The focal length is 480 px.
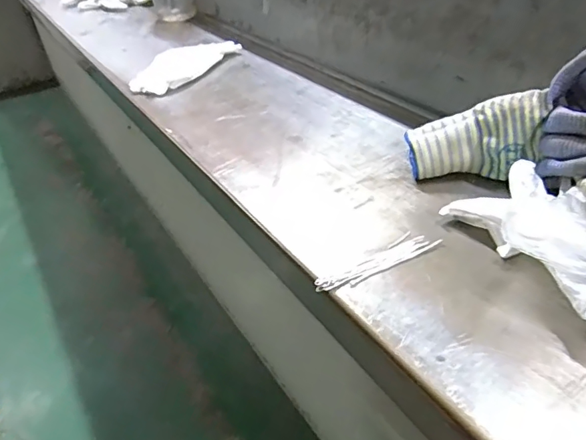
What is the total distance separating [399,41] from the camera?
0.58m

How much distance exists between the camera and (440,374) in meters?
0.30

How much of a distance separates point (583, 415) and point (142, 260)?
1.26 m

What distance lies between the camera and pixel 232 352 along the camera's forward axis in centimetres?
114.2

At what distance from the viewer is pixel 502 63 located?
47.6 centimetres

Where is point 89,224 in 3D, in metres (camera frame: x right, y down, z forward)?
(-0.638, 0.014, 1.554)

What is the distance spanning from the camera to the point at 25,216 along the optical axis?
5.463 ft

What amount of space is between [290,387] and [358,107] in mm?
650

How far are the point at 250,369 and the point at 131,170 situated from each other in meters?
1.06

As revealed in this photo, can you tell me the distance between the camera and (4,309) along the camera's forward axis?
52.19 inches

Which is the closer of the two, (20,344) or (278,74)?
(278,74)

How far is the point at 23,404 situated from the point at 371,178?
1031mm

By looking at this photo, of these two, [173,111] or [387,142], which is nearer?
[387,142]

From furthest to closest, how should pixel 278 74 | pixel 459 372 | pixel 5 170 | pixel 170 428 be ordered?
pixel 5 170, pixel 170 428, pixel 278 74, pixel 459 372

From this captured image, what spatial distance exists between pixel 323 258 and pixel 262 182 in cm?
13.8

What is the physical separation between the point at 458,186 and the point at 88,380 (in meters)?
1.03

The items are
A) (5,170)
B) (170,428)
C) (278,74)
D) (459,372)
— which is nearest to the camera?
(459,372)

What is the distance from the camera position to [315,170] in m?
0.50

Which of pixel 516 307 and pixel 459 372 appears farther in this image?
pixel 516 307

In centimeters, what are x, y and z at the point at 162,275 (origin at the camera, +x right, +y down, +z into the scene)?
(-35.7, 15.1, 134.3)

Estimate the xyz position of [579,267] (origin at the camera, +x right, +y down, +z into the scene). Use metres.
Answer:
(0.184, 0.030, 0.304)

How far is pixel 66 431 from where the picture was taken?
1048mm

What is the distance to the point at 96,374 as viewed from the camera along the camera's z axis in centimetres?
116.6
